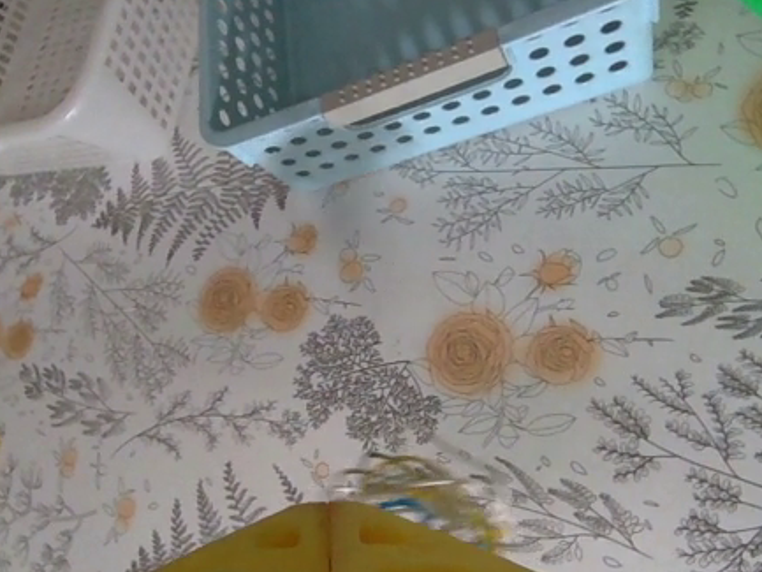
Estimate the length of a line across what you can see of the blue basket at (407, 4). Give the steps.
Actual size ≈ 21.6 cm
Opposite edges: (203, 21), (655, 21)
Size in the image = 655 − 203 = 452 px
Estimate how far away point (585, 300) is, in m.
0.302
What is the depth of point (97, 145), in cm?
40.8
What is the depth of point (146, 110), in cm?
41.0
